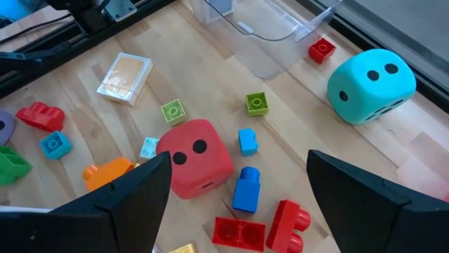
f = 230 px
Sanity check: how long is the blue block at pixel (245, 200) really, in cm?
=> 5.8
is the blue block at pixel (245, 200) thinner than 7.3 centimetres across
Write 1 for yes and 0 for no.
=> 1
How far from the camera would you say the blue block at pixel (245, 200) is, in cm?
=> 29.6
